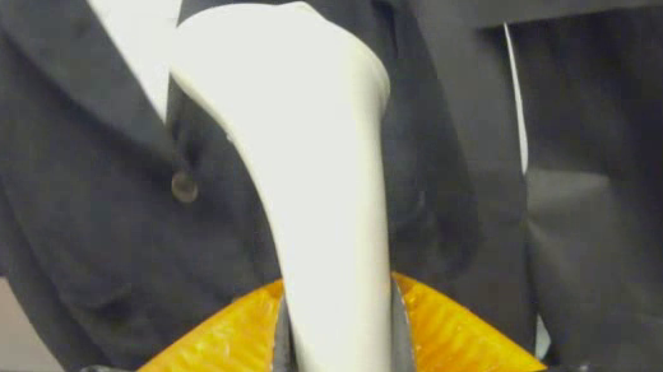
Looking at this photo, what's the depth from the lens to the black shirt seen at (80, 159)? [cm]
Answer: Approximately 27.7 centimeters
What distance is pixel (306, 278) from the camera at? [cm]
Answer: Approximately 12.4 centimeters
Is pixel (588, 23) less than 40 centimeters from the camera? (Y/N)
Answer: N
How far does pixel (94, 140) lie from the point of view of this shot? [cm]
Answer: Approximately 27.7 centimeters
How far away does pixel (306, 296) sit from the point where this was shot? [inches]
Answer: Approximately 4.8 inches
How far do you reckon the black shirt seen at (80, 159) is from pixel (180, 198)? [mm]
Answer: Approximately 88 millimeters
